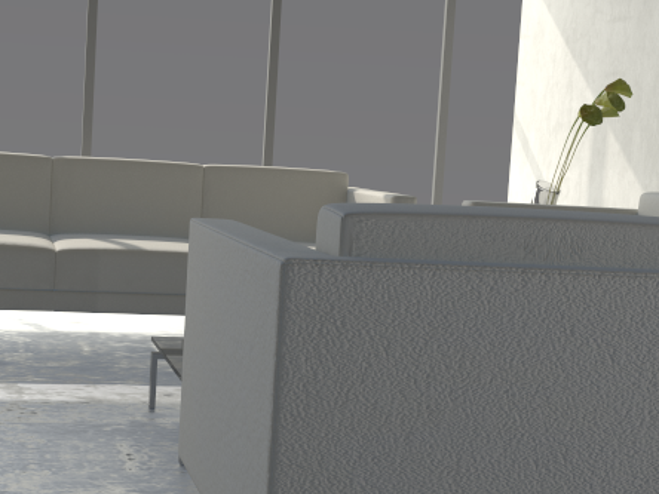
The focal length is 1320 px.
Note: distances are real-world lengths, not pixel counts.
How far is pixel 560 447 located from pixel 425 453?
0.18 metres

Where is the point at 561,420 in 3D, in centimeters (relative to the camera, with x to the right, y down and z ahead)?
(30, 22, 169)

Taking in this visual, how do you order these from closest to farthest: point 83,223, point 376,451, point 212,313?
point 376,451
point 212,313
point 83,223

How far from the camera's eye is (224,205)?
197 inches

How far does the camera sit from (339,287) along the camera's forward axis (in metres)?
1.60

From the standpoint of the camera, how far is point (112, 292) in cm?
434

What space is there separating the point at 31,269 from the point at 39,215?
0.63m

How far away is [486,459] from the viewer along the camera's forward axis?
1.67 m

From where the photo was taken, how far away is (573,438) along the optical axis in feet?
5.57

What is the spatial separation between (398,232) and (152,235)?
132 inches

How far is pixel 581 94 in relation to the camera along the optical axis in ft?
18.2

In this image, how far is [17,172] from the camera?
4.80m

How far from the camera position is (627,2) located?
17.0 feet

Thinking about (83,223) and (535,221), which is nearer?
(535,221)

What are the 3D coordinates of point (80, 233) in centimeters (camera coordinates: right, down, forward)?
(-93, -5, 488)

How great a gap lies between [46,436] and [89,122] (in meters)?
3.81

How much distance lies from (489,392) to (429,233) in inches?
8.5

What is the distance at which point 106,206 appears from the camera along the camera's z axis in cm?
488

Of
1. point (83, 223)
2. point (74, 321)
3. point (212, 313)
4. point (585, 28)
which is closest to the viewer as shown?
point (212, 313)

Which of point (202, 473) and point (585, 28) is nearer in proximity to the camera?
point (202, 473)

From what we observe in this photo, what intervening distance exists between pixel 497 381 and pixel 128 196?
339 cm

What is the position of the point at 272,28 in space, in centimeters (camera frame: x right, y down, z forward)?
(-30, -115, 695)

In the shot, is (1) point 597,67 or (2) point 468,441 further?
(1) point 597,67
